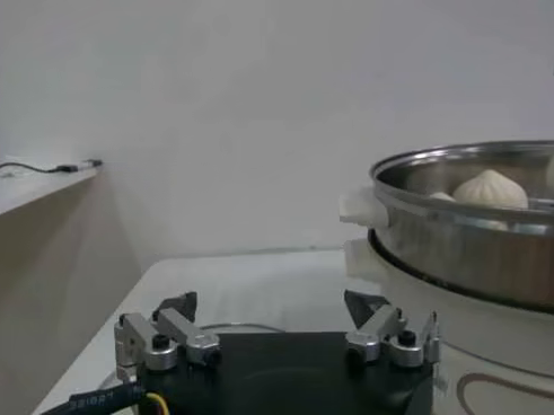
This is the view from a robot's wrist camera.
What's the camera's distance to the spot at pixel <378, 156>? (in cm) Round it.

Maybe 70 cm.

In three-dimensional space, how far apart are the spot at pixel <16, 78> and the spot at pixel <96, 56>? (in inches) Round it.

Roughly 7 in in a straight line.

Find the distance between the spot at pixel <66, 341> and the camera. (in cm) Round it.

85 cm from the camera.

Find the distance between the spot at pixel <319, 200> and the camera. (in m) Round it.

Approximately 0.73 m.

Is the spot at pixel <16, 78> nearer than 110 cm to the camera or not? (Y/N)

Y.

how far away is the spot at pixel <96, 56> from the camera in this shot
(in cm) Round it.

I'd estimate 68 cm.

